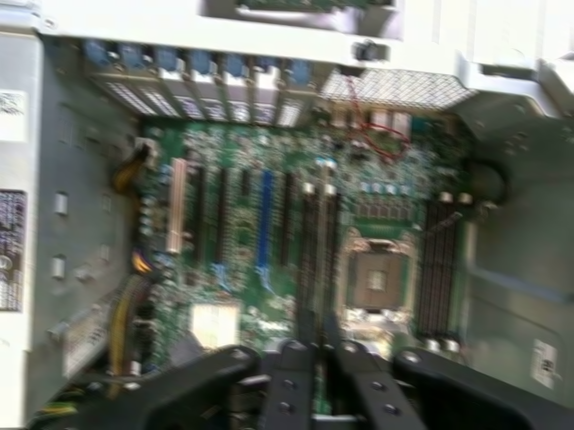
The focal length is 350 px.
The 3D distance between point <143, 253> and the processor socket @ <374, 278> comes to 22.3 centimeters.
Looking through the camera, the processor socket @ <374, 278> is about 35.5 centimeters away.
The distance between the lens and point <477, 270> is 34.9 centimeters.
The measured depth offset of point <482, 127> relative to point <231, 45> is 10.8 centimeters.
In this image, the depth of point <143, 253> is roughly 31.9 centimeters.
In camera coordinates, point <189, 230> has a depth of 33.4 centimeters.
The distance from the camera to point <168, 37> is 18.3 centimeters.
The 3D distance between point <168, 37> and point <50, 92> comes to 7.3 centimeters.
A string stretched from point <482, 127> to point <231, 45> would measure 22.3 centimeters.
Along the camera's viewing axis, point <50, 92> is 19.3 centimeters out.
